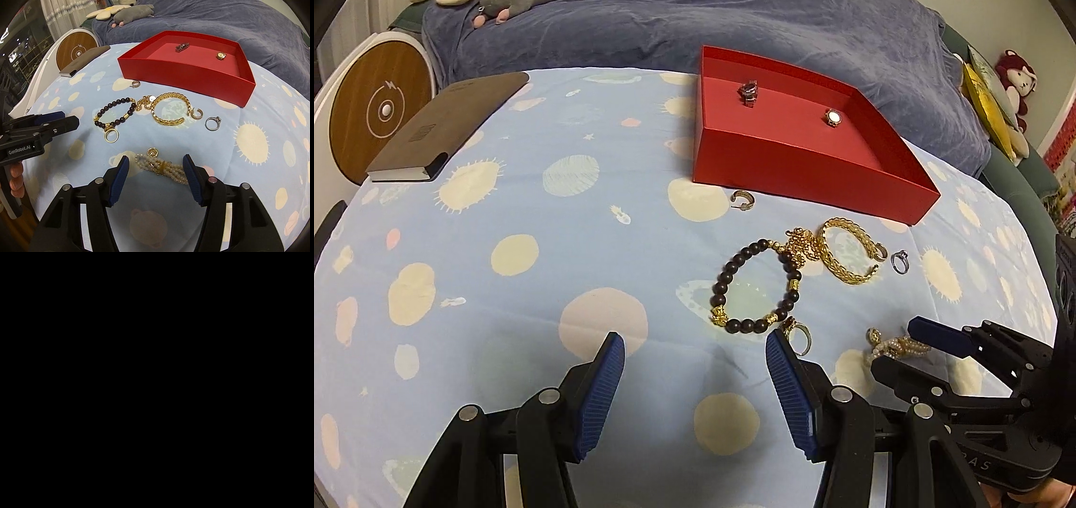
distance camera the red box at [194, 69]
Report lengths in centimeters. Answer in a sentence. Looking through the camera, the red box at [194, 69] is about 15.0 centimetres away.
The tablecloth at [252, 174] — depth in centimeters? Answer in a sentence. By my estimate, the tablecloth at [252, 174] is 10.1 centimetres from the camera.
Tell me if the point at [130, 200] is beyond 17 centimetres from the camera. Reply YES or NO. NO
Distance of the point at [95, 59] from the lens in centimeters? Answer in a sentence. The z-distance from the camera to the point at [95, 59] is 35.4 centimetres.
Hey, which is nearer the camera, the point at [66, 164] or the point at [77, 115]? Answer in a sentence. Weighing the point at [66, 164] against the point at [77, 115] for camera distance, the nearer is the point at [66, 164].
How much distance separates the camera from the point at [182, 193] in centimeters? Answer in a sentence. The point at [182, 193] appears at a camera distance of 10.8 centimetres.
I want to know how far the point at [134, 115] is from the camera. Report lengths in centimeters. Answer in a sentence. The depth at the point at [134, 115] is 17.5 centimetres.
